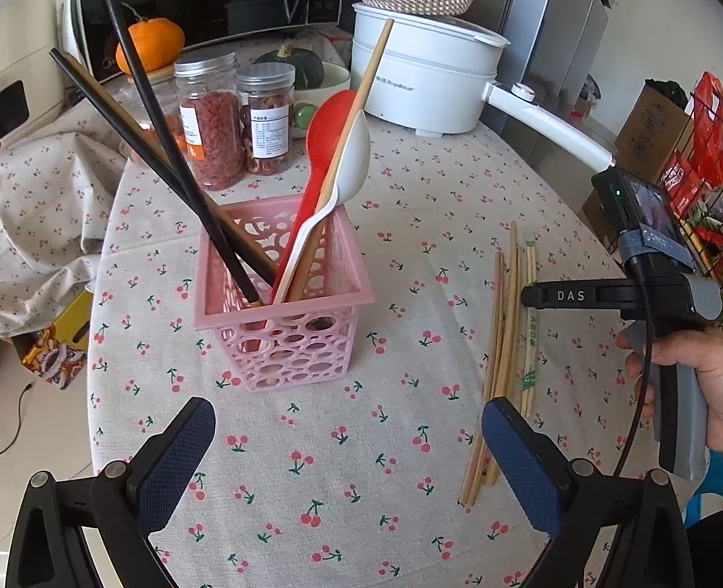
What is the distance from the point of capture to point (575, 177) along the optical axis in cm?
119.9

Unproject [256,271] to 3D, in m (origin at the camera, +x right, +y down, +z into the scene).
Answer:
(-0.060, -0.013, 0.177)

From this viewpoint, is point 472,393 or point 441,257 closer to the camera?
point 472,393

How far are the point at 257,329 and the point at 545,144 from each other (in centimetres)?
130.5

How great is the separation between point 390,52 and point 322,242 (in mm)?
322

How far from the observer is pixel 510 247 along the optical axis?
12.52 inches

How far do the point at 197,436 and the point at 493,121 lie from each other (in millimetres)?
707

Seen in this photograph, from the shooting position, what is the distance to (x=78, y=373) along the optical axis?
44.3 centimetres

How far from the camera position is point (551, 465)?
6.5 centimetres

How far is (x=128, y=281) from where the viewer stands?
231 millimetres

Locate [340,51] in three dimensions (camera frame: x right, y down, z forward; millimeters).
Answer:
(-41, -554, 574)

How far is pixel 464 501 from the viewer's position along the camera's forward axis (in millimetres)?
171

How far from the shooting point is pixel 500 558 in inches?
5.80

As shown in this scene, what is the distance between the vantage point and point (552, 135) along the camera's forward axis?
1.157 feet

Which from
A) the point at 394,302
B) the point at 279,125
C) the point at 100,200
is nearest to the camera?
the point at 394,302

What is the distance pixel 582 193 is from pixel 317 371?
1.455 metres

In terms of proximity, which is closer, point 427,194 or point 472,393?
point 472,393

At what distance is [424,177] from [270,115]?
19.5 cm

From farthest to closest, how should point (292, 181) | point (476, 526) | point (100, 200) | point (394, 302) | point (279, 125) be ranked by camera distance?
1. point (100, 200)
2. point (292, 181)
3. point (279, 125)
4. point (394, 302)
5. point (476, 526)

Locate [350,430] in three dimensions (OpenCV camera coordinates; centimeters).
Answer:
(-0.7, 8.9, 19.6)

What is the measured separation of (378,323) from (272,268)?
0.099m

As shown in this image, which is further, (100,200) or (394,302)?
(100,200)

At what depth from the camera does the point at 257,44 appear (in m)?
0.432
